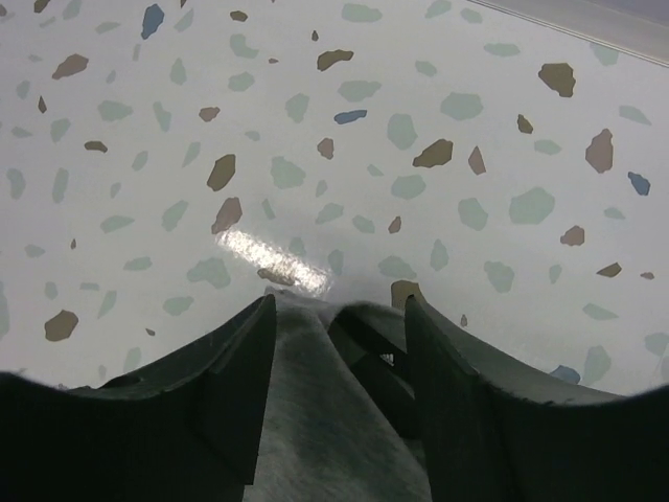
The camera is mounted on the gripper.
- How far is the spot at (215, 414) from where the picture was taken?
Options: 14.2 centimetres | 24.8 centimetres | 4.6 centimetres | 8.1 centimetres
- 8.1 centimetres
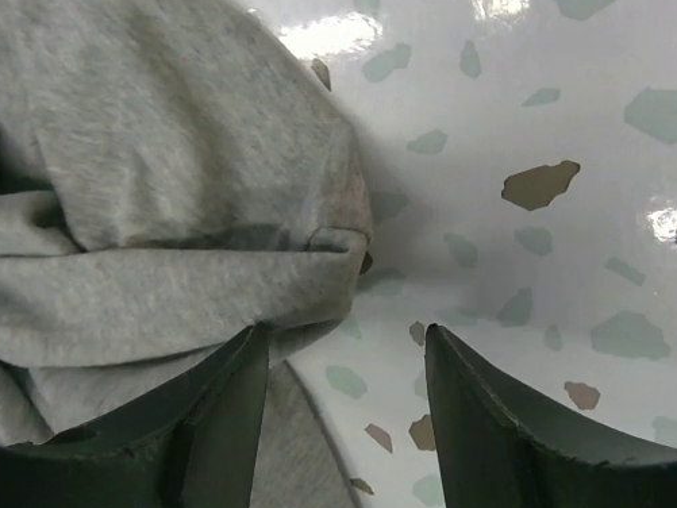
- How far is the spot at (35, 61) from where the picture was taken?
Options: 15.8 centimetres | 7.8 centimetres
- 15.8 centimetres
